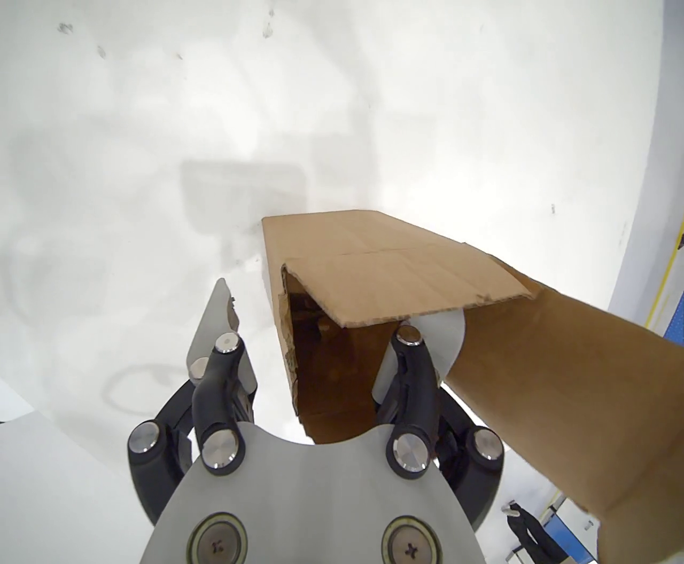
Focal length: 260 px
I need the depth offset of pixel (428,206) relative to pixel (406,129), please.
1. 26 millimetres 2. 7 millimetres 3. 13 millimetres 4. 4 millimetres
1.
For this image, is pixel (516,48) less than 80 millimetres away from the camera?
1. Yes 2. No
2.
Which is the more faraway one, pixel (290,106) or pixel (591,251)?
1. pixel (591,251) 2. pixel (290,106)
1.
